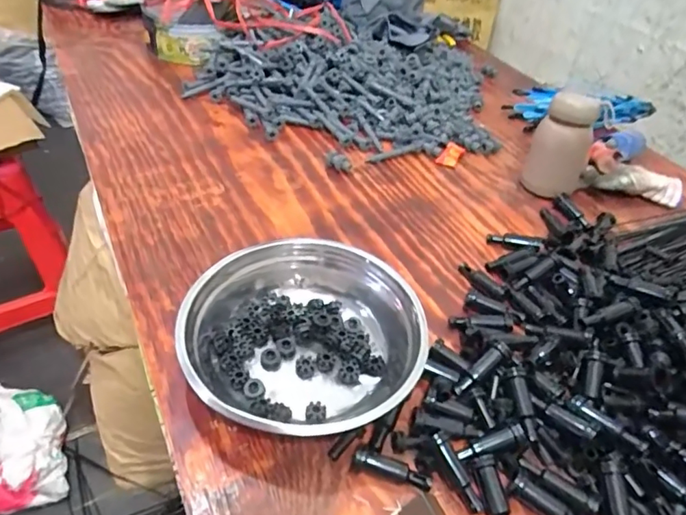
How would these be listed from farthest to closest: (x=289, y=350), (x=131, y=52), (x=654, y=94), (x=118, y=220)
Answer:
1. (x=654, y=94)
2. (x=131, y=52)
3. (x=118, y=220)
4. (x=289, y=350)

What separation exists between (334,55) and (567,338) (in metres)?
0.666

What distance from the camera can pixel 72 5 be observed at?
3.935 ft

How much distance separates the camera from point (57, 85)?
2218 millimetres

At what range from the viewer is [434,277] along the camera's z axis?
24.73 inches

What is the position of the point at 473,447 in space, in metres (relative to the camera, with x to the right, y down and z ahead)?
(0.113, 0.164, 0.446)

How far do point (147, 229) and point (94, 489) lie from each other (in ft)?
2.612

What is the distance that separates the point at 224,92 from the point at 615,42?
5.188 feet

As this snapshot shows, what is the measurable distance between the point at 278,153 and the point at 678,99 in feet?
4.953

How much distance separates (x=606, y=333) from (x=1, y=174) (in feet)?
3.980

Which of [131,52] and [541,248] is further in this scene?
[131,52]

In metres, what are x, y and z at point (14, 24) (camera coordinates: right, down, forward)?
(-1.417, -1.003, 2.225)

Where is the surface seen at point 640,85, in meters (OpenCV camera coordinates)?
(1.019, -0.590, 1.765)

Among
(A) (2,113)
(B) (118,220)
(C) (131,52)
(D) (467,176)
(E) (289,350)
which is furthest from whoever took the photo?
(A) (2,113)

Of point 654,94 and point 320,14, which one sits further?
point 654,94

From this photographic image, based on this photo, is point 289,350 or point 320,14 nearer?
point 289,350

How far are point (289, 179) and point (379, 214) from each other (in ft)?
0.471

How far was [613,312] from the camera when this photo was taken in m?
0.542

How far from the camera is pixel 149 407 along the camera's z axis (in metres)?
1.001

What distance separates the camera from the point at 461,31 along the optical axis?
1.297 m

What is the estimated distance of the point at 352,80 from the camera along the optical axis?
3.027 ft

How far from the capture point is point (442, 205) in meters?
0.747

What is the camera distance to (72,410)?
124.1 cm
